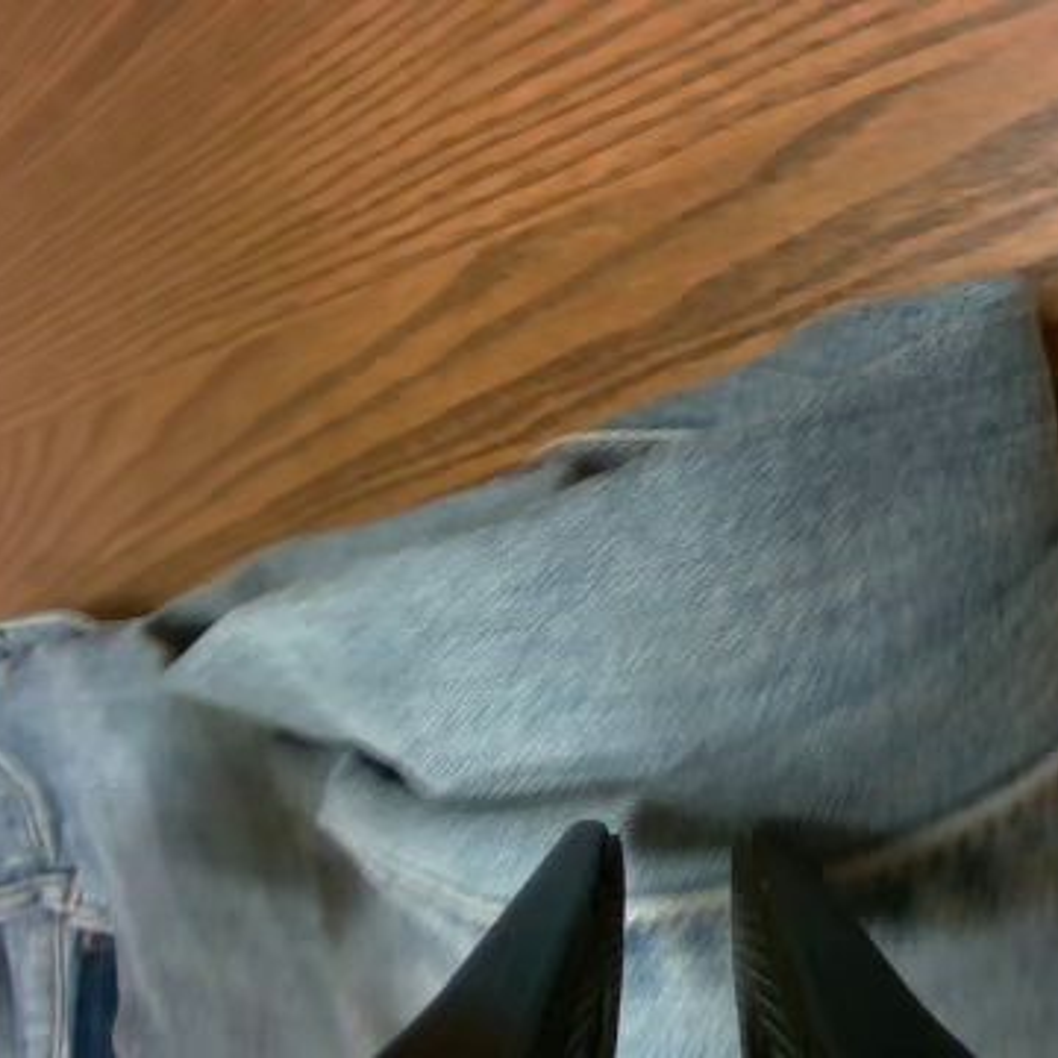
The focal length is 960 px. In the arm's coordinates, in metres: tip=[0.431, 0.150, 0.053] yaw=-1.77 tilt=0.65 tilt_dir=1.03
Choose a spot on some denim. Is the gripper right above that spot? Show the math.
Denim: pixel (712, 589)
Going straight down, the gripper lands at: (794, 777)
Offset right in the picture ~ -0.012 m
Offset up in the picture ~ 0.022 m
Picture right, in the arm's axes = (cos(yaw), sin(yaw)) = (cos(-1.77), sin(-1.77)) = (-0.198, -0.980)
Picture up, in the arm's axes = (-sin(yaw), cos(yaw)) = (0.980, -0.198)
Move = offset right * picture right + offset up * picture up = -0.012 * (-0.198, -0.980) + 0.022 * (0.980, -0.198) = (0.024, 0.007) m
New position = tip + move = (0.431, 0.150) + (0.024, 0.007) = (0.455, 0.157) m
Length of the move = sqrt(0.024**2 + 0.007**2) = 0.025 m
Lined up (within 0.02 m)? 0.025 >= 0.02, so no
